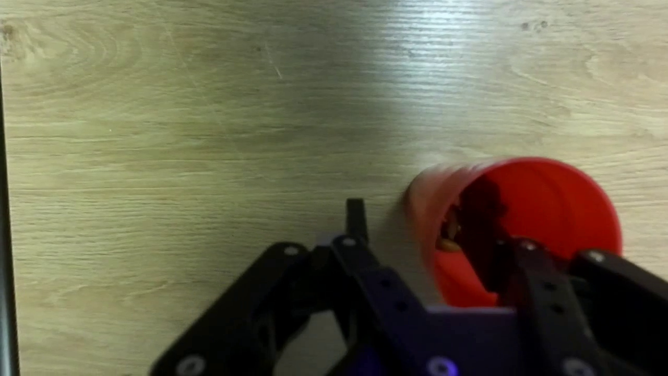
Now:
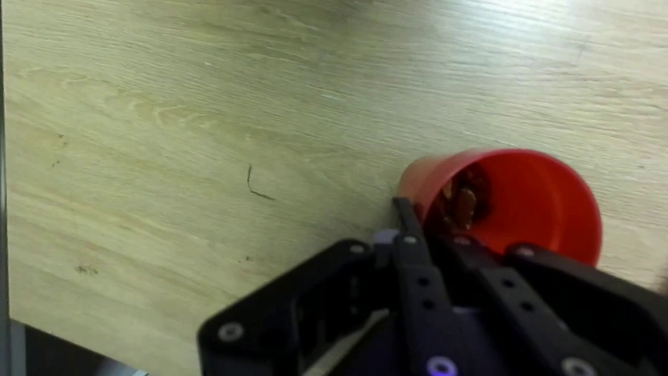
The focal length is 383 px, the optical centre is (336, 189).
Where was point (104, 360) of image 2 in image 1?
out of view
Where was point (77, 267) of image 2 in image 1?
out of view
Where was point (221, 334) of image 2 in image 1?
on the gripper
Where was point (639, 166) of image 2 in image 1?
out of view
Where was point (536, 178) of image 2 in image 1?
moved
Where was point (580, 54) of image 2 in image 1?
out of view
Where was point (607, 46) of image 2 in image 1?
out of view
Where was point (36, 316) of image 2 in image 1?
out of view
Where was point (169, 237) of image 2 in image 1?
out of view
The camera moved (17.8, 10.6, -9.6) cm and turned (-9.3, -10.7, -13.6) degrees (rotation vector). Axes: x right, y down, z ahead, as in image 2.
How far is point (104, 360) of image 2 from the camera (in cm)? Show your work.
Same point in image 1: out of view, so can't triangulate
Depth ~ 55.1 cm
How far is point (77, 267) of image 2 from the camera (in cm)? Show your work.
Same point in image 1: out of view, so can't triangulate
Depth ~ 45.8 cm
